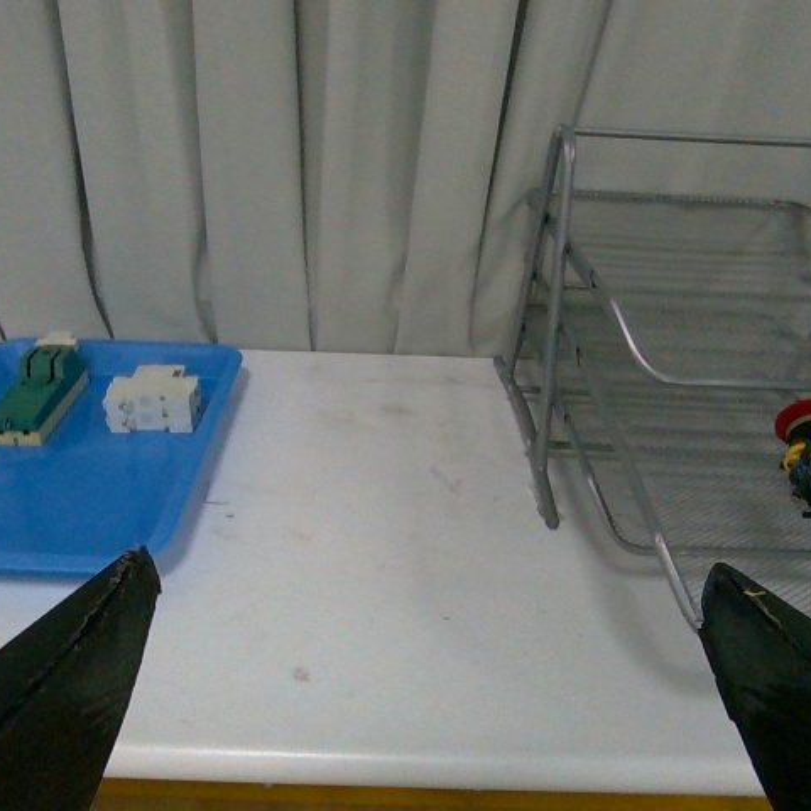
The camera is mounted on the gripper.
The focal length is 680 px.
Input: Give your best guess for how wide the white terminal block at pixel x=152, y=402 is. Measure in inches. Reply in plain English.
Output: Edge to edge, the white terminal block at pixel x=152, y=402 spans 3.3 in.
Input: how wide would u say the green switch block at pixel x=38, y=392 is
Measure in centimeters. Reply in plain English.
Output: The green switch block at pixel x=38, y=392 is roughly 5.6 cm across.
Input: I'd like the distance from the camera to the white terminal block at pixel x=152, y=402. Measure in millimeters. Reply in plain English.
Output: Seen from the camera, the white terminal block at pixel x=152, y=402 lies at a depth of 593 mm.
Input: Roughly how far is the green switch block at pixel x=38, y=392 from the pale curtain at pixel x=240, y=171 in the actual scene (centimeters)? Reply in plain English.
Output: From the green switch block at pixel x=38, y=392 to the pale curtain at pixel x=240, y=171 it is 27.3 cm.
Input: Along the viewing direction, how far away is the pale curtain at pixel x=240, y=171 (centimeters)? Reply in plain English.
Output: Measured from the camera, the pale curtain at pixel x=240, y=171 is 62.1 cm away.
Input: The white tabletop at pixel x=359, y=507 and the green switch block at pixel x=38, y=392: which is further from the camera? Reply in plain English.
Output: Looking at the white tabletop at pixel x=359, y=507 and the green switch block at pixel x=38, y=392, the one further back is the green switch block.
